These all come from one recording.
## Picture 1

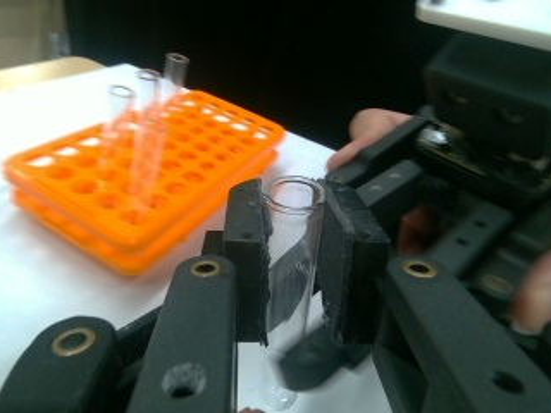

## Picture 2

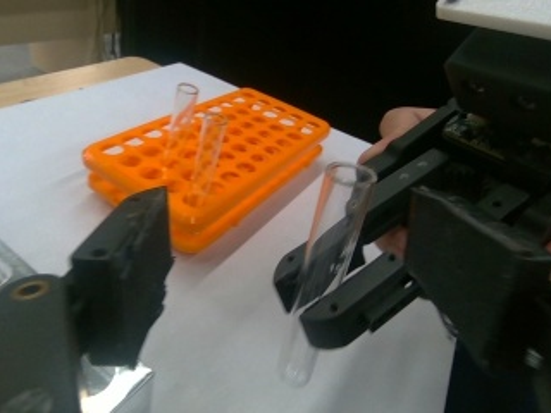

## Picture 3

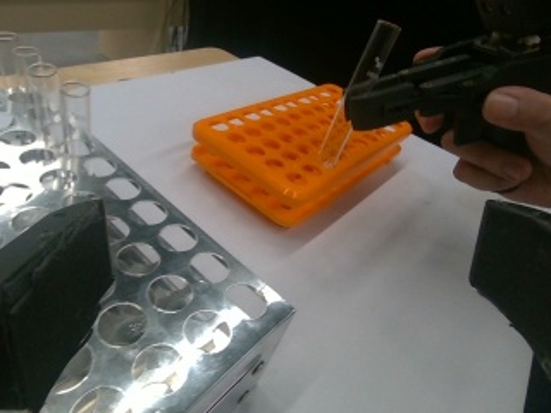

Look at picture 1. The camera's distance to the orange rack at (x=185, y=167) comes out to 29.9 cm.
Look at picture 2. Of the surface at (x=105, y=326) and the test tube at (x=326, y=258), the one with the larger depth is the test tube at (x=326, y=258).
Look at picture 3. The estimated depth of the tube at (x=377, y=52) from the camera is 23.9 cm.
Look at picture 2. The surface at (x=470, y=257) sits 8.0 cm from the camera.
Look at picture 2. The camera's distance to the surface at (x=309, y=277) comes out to 12.8 cm.
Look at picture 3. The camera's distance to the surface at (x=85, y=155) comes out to 21.2 cm.
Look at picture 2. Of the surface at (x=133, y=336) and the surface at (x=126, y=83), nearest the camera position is the surface at (x=133, y=336).
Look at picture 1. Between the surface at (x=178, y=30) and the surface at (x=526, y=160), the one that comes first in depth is the surface at (x=526, y=160).
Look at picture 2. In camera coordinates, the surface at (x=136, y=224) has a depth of 7.8 cm.
